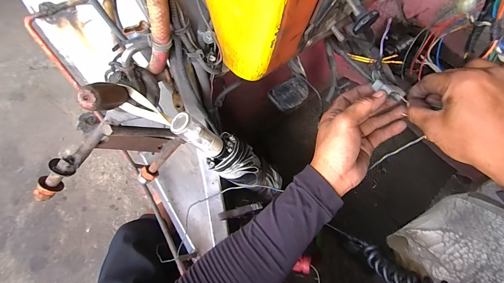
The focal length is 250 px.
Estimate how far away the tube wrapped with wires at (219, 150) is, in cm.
40.9
